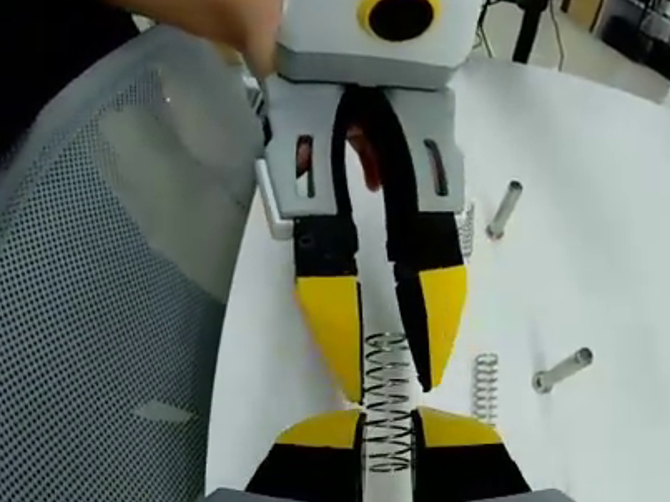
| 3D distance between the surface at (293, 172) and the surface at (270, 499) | 0.11 m |
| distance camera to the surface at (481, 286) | 0.25 m |
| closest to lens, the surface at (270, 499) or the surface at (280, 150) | the surface at (270, 499) |
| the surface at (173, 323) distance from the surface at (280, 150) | 0.17 m |
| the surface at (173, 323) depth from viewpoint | 0.23 m |
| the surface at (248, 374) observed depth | 0.22 m |
